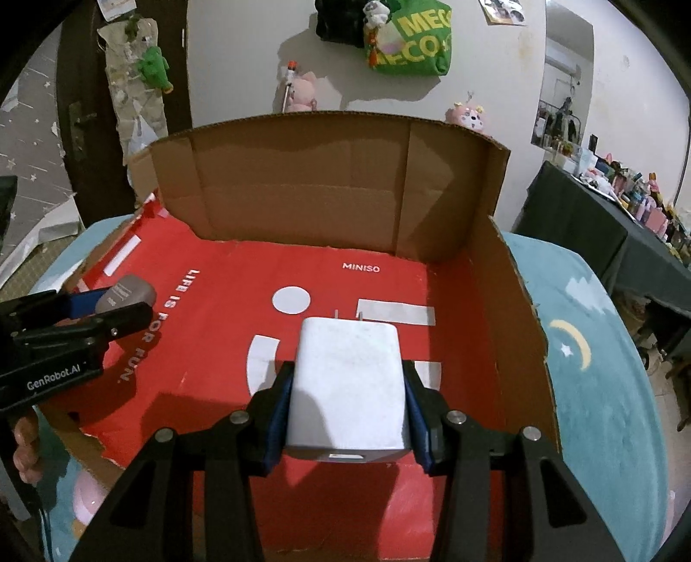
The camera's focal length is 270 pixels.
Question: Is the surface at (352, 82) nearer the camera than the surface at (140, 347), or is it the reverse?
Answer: surface at (140, 347)

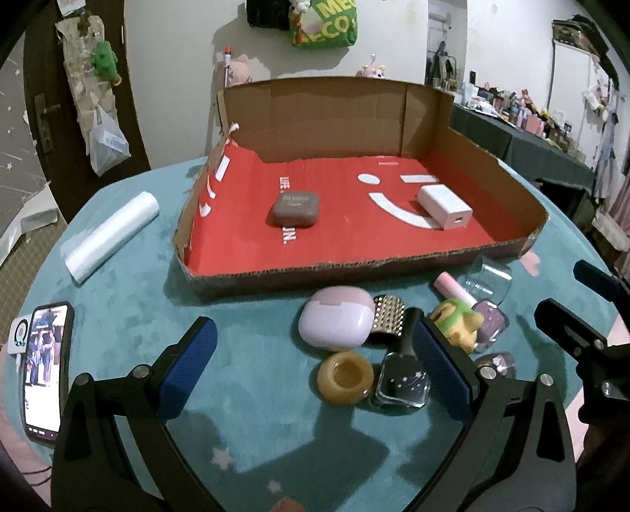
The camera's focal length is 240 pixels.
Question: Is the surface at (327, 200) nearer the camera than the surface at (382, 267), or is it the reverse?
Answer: surface at (382, 267)

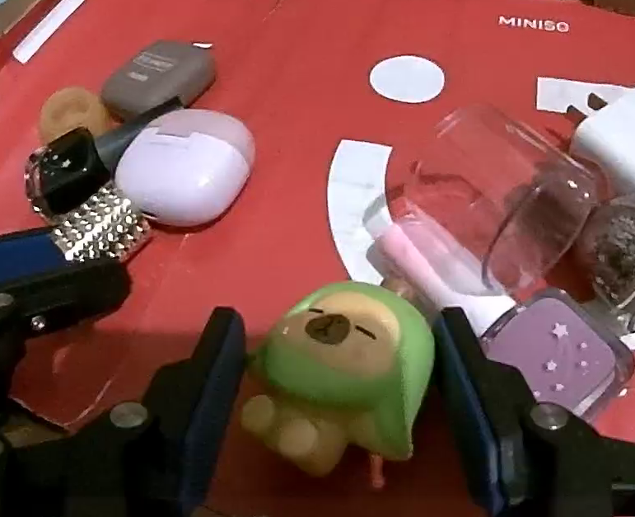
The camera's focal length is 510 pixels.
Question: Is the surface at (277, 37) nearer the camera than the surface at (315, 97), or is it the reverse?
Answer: surface at (315, 97)

